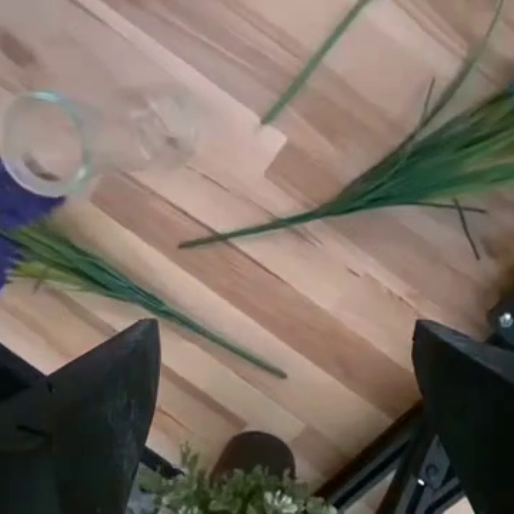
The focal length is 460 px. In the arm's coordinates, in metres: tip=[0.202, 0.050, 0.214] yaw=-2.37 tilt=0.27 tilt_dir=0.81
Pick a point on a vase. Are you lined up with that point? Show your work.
Vase: at (147, 120)
Going straight down, the gripper lands at: (355, 167)
Error right in the image ~ -0.149 m
Error up in the image ~ 0.028 m
Image right, in the arm's axes = (cos(yaw), sin(yaw)) = (cos(-2.37), sin(-2.37)) = (-0.717, -0.697)
Image up, in the arm's axes = (-sin(yaw), cos(yaw)) = (0.697, -0.717)
Move = error right * image right + error up * image up = -0.149 * (-0.717, -0.697) + 0.028 * (0.697, -0.717) = (0.126, 0.084) m
Target = tip + move = (0.202, 0.050) + (0.126, 0.084) = (0.328, 0.134) m
Distance to move = sqrt(0.126**2 + 0.084**2) = 0.151 m
Lined up (within 0.02 m)? 0.151 >= 0.02, so no
